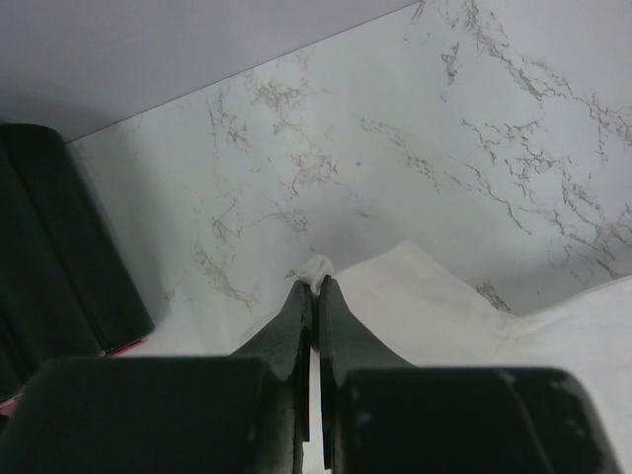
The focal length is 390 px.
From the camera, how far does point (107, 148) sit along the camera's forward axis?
1.125 feet

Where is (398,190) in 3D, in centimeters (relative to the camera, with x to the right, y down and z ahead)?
(5.9, -3.8, 30.0)

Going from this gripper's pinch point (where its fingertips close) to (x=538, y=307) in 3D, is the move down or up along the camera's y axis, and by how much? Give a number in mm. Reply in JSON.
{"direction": "down", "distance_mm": 33}

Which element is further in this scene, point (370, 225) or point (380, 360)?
point (370, 225)

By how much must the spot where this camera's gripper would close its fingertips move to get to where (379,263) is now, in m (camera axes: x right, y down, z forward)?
(0.047, 0.000, 0.153)

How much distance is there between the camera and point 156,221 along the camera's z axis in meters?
0.337

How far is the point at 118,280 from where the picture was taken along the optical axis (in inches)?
12.14

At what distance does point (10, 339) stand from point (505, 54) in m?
0.367

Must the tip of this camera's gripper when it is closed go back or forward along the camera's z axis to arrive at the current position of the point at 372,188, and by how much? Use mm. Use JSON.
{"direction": "forward", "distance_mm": 154}

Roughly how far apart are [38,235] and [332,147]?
0.215 m

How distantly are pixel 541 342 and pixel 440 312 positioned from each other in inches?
2.99

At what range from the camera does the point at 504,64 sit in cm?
28.3

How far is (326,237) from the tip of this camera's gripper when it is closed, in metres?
0.163

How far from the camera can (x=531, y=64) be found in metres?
0.280

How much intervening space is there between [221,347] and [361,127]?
8.50 inches

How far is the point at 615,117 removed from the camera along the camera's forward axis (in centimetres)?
27.1

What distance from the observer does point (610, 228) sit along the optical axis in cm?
27.5

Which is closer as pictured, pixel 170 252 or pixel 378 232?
pixel 378 232

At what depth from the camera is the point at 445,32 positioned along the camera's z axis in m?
0.290

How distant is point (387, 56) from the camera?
0.298m

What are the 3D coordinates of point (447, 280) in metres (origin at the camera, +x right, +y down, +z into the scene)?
(0.096, 0.032, 0.294)

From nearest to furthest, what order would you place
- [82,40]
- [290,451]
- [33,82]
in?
[290,451], [82,40], [33,82]

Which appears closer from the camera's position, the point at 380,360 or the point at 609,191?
the point at 380,360

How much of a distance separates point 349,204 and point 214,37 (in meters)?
0.153

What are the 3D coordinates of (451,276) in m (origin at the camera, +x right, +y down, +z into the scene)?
(0.099, 0.029, 0.294)

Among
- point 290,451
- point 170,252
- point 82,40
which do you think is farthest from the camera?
point 170,252

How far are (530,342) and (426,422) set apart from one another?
0.300 metres
